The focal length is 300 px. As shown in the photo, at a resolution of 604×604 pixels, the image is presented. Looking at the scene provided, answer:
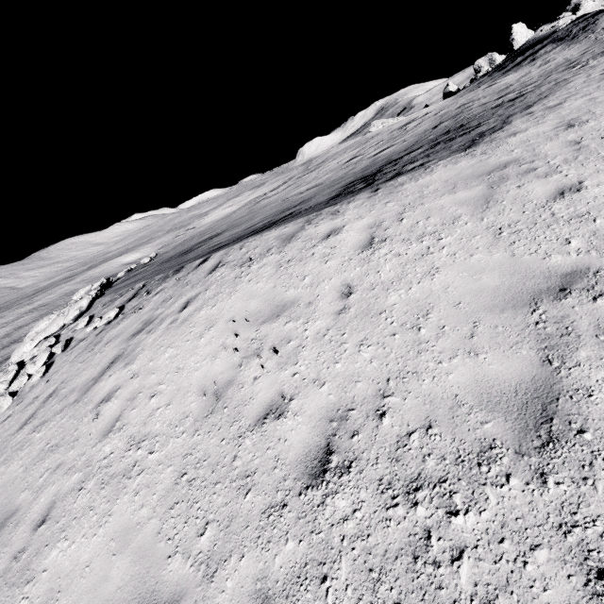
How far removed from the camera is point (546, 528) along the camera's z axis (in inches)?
88.7

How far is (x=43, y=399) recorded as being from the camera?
26.0 feet

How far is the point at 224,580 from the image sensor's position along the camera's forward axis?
9.54ft

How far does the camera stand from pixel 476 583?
220 cm

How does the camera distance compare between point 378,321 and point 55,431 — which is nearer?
point 378,321

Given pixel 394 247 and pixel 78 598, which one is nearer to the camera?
pixel 78 598

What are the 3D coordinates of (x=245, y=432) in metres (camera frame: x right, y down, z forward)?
(-0.76, 1.77, 4.09)

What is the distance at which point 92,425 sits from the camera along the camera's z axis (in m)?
5.70

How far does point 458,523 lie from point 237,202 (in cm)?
2609

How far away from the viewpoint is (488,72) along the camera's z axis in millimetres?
32438

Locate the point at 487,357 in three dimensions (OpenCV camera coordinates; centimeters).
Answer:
(210, 62, 341)

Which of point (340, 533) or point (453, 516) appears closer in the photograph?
point (453, 516)

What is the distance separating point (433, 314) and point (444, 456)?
1.90 metres

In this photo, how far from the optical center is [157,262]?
15.7 meters

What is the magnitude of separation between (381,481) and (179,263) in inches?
404

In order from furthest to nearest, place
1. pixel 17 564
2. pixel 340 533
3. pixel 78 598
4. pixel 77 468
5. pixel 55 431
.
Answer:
pixel 55 431 → pixel 77 468 → pixel 17 564 → pixel 78 598 → pixel 340 533

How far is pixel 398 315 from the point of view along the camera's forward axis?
4.46 m

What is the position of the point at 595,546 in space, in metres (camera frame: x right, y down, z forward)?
(2.03, 1.69, 2.09)

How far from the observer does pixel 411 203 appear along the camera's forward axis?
663 centimetres

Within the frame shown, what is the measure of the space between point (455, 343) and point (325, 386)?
173 cm

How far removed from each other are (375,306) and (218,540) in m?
3.59

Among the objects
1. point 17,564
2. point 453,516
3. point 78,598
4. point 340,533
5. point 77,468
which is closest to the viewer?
point 453,516

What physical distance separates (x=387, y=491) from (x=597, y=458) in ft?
5.60
